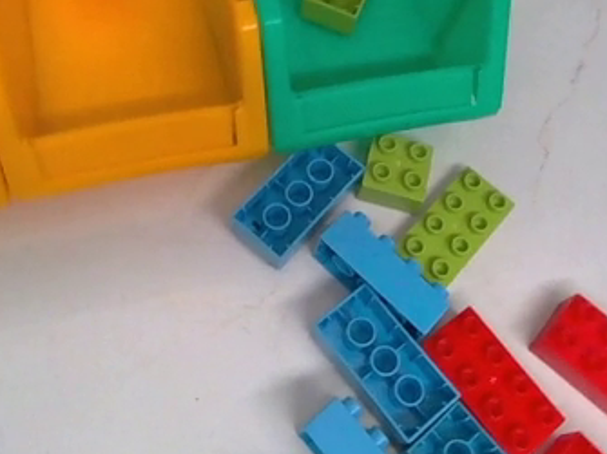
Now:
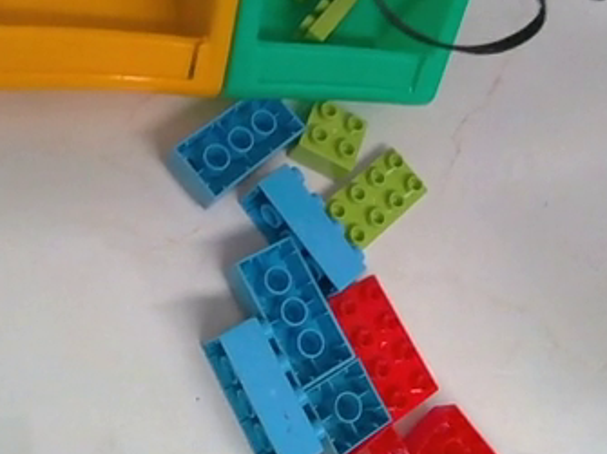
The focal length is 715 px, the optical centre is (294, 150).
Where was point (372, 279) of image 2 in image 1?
[469, 311]
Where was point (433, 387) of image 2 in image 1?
[559, 418]
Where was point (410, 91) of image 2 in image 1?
[473, 104]
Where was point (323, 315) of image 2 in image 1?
[418, 358]
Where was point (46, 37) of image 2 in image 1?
[88, 137]
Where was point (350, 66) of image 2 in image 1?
[398, 94]
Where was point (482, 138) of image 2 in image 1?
[572, 133]
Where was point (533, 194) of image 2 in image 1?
out of view
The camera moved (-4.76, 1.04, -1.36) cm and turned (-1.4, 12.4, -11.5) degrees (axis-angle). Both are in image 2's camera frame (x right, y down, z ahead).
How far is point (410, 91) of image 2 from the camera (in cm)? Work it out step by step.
Same point in image 1: (473, 104)
Lens distortion: small
With the camera's turn undone = (473, 104) rotated by (1.4, -12.4, 11.5) degrees = (323, 108)
Parallax in x = 323 - 410 = -87 px
Pixels from centre = 323 - 294 = 29 px
Depth = (focal length * move right - pixels from centre * move ahead) / parallax = (715 * (-4.76) - 29 * (-1.36)) / (-87) = (-3403.4 - (-39.44)) / (-87) = -3363.96 / (-87) = 38.7 cm
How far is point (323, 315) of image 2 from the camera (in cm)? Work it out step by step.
Same point in image 1: (418, 358)
Lens distortion: small
With the camera's turn undone = (418, 358) rotated by (1.4, -12.4, 11.5) degrees = (221, 343)
Parallax in x = 221 - 323 = -102 px
Pixels from centre = 221 - 294 = -73 px
Depth = (focal length * move right - pixels from centre * move ahead) / parallax = (715 * (-4.76) - (-73) * (-1.36)) / (-102) = (-3403.4 - 99.28) / (-102) = -3502.68 / (-102) = 34.3 cm
